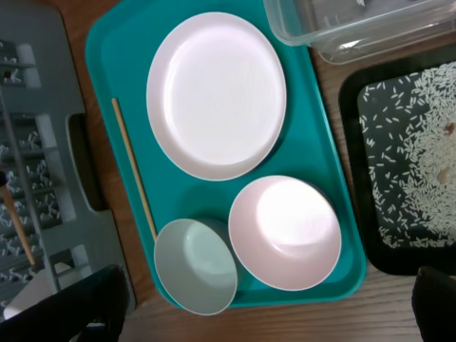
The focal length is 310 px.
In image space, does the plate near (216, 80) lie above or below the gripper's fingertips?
Above
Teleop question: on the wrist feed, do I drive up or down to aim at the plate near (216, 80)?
Up
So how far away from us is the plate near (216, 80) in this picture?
35.9cm
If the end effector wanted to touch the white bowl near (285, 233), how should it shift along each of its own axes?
Right 1.7cm, down 14.1cm, forward 21.9cm
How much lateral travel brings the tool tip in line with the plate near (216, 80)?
Left 6.4cm
